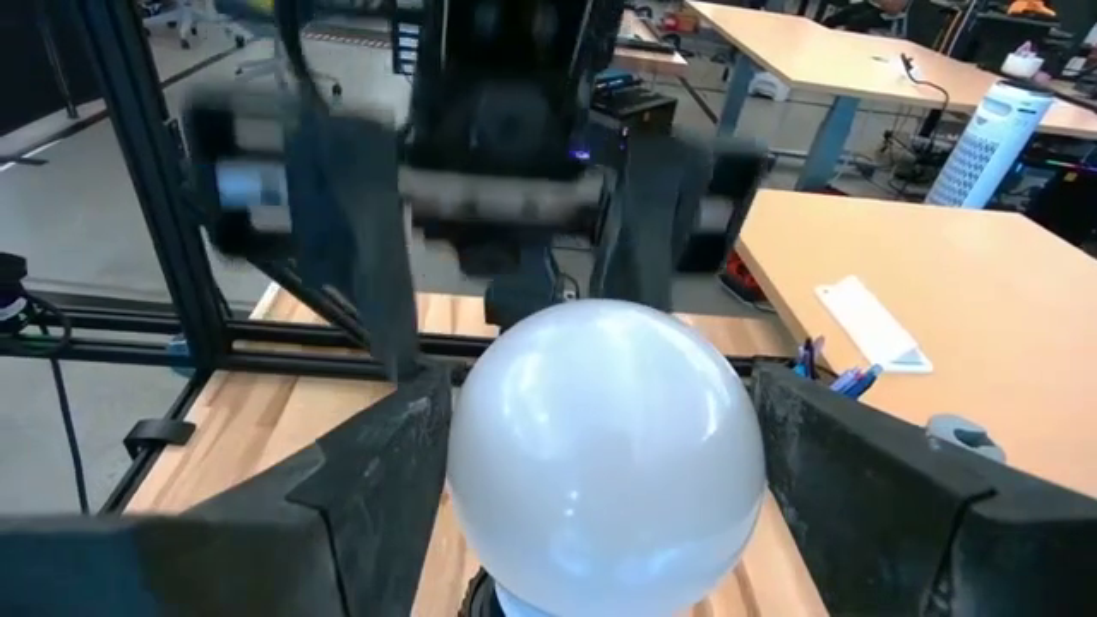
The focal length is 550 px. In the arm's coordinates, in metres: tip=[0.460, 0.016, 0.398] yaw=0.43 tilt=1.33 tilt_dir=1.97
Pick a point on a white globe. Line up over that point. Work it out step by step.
White globe: at (607, 465)
Going straight down, the gripper lands at: (598, 399)
Error right in the picture ≈ 0.000 m
Error up in the picture ≈ -0.019 m
Picture right, in the arm's axes = (cos(yaw), sin(yaw)) = (cos(0.43), sin(0.43)) = (0.909, 0.417)
Picture up, in the arm's axes = (-sin(yaw), cos(yaw)) = (-0.417, 0.909)
Move = error right * picture right + error up * picture up = 0.000 * (0.909, 0.417) + (-0.019) * (-0.417, 0.909) = (0.008, -0.017) m
Goal = tip + move = (0.460, 0.016) + (0.008, -0.017) = (0.468, -0.001) m
Length of the move = sqrt(0.008^2 + (-0.017)^2) = 0.019 m
Lined up already (within 0.02 m)? 0.019 < 0.02, so yes
